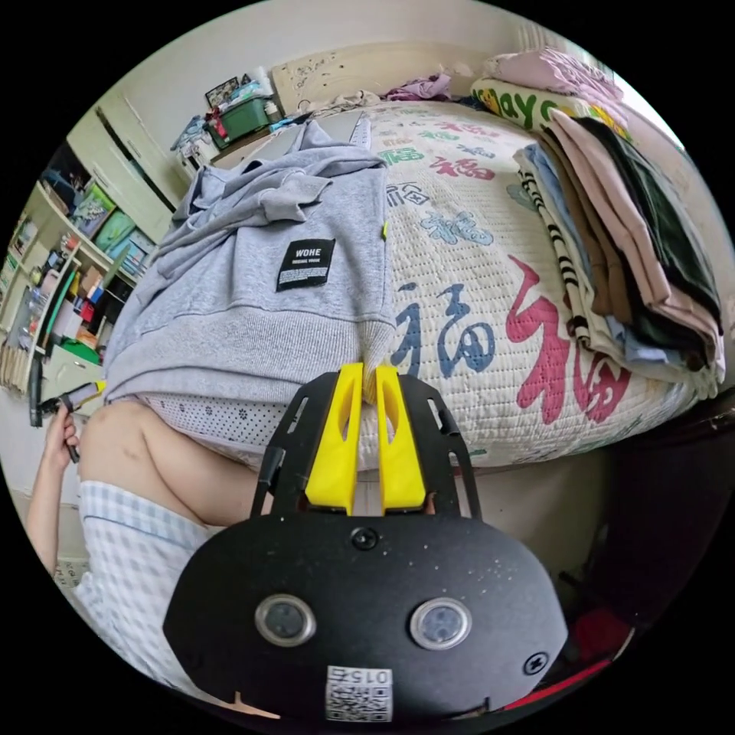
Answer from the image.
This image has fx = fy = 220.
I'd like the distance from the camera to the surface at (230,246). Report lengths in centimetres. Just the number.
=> 27.1
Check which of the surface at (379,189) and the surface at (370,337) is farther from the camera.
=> surface at (379,189)
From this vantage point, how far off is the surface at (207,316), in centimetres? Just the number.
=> 22.6
